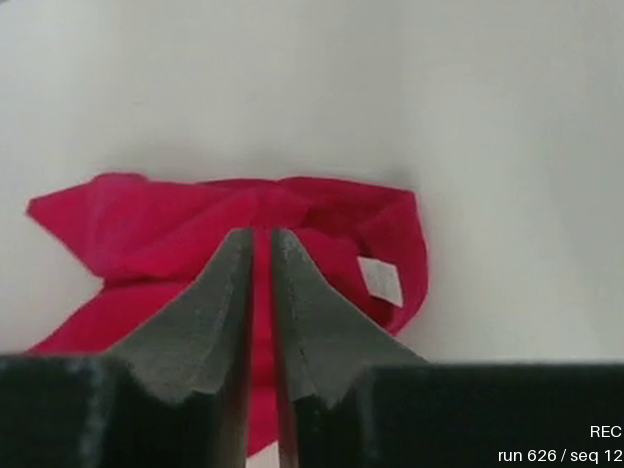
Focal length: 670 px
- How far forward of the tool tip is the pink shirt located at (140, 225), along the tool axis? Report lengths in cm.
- Around 21.6 cm
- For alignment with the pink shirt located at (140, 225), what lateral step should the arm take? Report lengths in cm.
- 9.1 cm to the left
